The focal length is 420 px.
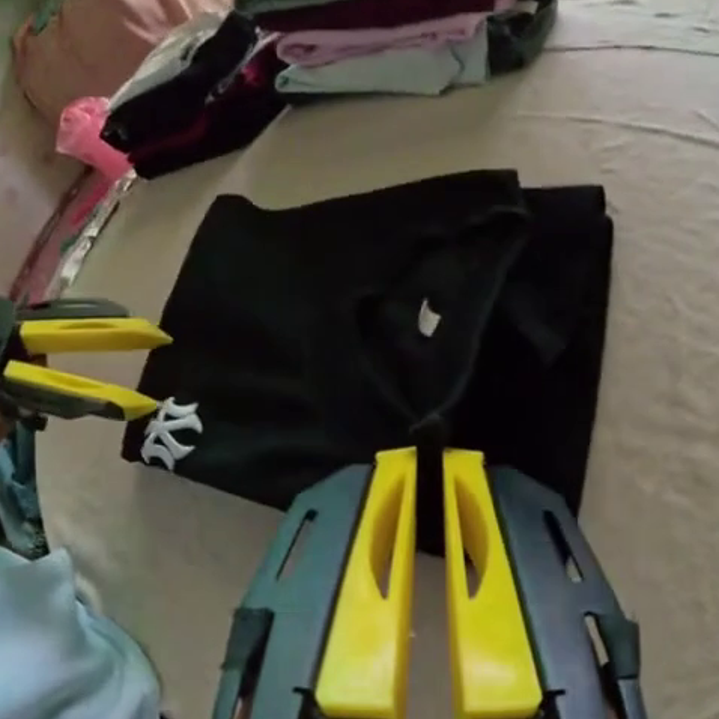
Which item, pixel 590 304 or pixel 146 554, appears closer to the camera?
pixel 590 304

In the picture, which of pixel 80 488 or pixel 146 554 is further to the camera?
pixel 80 488

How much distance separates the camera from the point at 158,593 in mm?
397

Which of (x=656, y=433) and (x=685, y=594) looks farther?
(x=656, y=433)

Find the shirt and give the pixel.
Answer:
(331,325)

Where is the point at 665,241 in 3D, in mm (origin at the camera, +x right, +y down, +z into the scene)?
(262, -120, 310)

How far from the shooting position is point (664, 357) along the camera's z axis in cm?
26.8

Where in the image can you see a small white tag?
[427, 319]

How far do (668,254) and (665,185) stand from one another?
0.310 feet

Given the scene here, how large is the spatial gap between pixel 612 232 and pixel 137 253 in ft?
2.762

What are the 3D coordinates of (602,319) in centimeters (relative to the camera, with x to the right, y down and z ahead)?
(19.0, -4.0, 30.2)

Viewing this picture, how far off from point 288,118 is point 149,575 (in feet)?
2.584

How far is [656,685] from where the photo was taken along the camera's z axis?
0.544ft

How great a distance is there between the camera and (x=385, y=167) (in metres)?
0.530

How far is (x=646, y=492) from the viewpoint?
9.13 inches

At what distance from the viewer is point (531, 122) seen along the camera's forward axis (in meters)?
0.457

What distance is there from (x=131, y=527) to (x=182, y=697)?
0.216 metres

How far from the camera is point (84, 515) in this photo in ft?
1.745

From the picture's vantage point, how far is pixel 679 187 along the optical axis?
1.076ft

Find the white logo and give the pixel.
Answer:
(170, 430)
